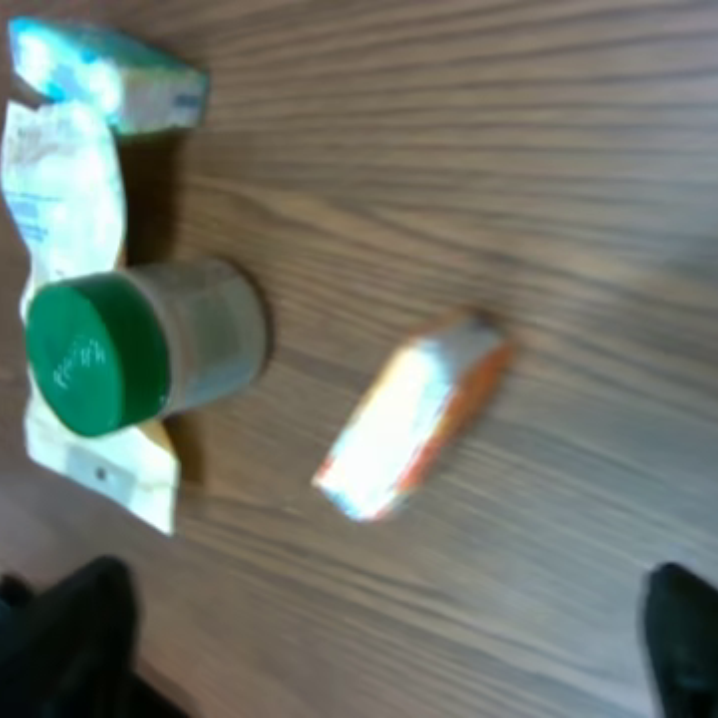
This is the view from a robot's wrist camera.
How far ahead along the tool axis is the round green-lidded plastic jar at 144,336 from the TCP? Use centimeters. 16.2 centimeters
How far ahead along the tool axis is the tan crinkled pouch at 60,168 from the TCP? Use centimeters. 24.0 centimeters
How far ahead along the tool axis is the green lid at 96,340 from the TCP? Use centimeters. 15.5 centimeters
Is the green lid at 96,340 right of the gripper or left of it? left
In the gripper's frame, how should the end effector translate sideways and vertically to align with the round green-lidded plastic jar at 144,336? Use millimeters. left by 103 millimeters, down by 27 millimeters
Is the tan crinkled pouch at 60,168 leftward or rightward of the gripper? left
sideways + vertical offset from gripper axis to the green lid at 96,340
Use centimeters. left by 11.9 centimeters, down by 2.6 centimeters
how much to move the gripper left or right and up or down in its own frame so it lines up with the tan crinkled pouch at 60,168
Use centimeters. left by 16.3 centimeters, up by 2.6 centimeters
